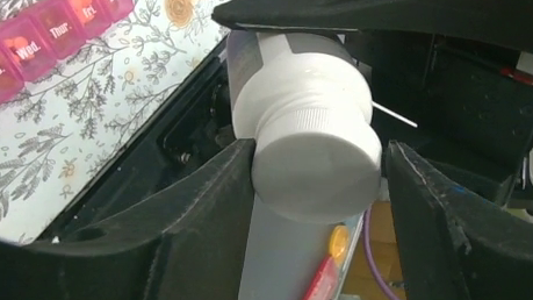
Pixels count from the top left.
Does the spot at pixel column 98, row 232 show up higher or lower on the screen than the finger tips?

lower

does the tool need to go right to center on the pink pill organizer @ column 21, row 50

no

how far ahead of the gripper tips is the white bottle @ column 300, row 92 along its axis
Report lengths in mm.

10 mm

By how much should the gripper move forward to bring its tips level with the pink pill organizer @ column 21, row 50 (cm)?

12.9 cm

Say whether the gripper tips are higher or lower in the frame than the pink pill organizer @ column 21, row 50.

lower

